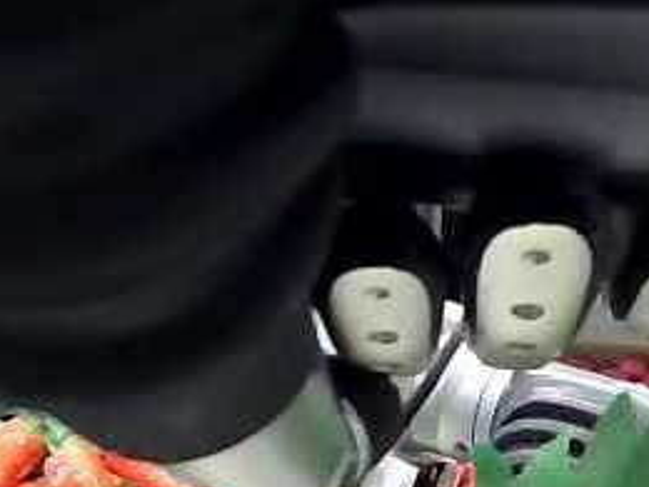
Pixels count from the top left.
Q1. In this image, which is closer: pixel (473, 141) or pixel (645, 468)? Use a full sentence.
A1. Of pixel (473, 141) and pixel (645, 468), the lower depth value goes to pixel (473, 141).

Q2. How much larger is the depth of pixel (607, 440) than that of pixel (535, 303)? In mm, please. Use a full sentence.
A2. Pixel (607, 440) is more remote from the camera than pixel (535, 303) by 49 millimeters.

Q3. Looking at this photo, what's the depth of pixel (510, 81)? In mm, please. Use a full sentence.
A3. Relative to the camera, pixel (510, 81) sits at a depth of 75 millimeters.

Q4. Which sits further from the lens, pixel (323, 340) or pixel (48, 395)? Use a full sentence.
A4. Between pixel (48, 395) and pixel (323, 340), the more distant from the lens is pixel (323, 340).

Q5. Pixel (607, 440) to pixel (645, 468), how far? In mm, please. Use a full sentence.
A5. The distance of pixel (607, 440) from pixel (645, 468) is about 9 millimeters.

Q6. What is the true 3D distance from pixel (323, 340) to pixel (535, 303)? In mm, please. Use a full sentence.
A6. A string stretched from pixel (323, 340) to pixel (535, 303) would measure 27 millimeters.

